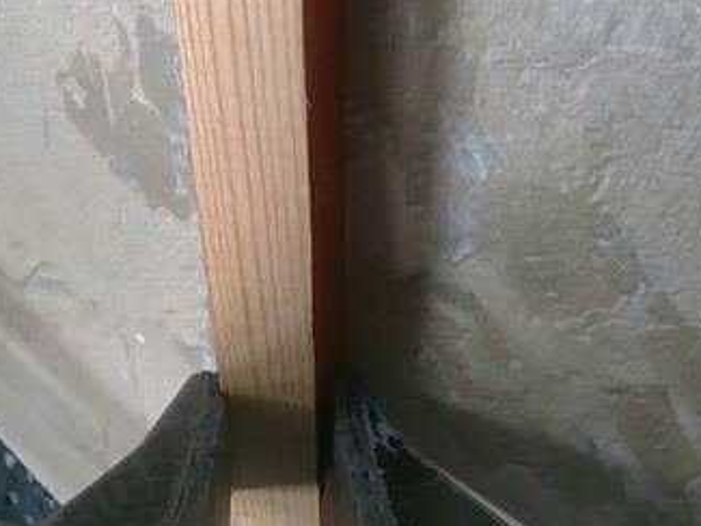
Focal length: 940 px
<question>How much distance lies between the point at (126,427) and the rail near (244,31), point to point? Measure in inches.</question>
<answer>Around 6.2in, point to point.</answer>
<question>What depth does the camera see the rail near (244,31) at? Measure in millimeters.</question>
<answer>Approximately 100mm.</answer>
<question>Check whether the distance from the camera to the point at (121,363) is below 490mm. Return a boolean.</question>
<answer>True</answer>
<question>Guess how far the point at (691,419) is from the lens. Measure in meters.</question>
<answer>Around 0.106m.</answer>
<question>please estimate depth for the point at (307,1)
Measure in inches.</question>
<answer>3.9in or so.</answer>
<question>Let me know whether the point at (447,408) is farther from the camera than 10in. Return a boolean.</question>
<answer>False</answer>
